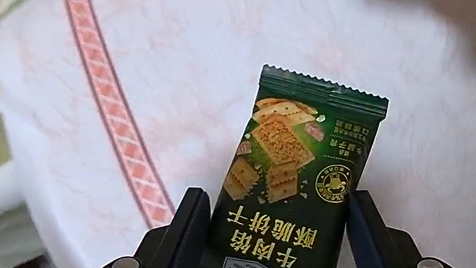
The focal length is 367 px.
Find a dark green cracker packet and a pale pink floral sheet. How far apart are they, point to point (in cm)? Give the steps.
Dark green cracker packet: at (288, 200), depth ~ 11.1 cm
Pale pink floral sheet: at (427, 74), depth ~ 19.3 cm
Gap in the image plane ~ 9.3 cm
Depth gap = 19.3 - 11.1 = 8.2 cm
Total distance = sqrt(gap in the image plane**2 + depth gap**2) = sqrt(9.3**2 + 8.2**2) = 12.4 cm
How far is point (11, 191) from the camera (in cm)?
32.8
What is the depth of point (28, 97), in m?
0.180
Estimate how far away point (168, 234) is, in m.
0.088
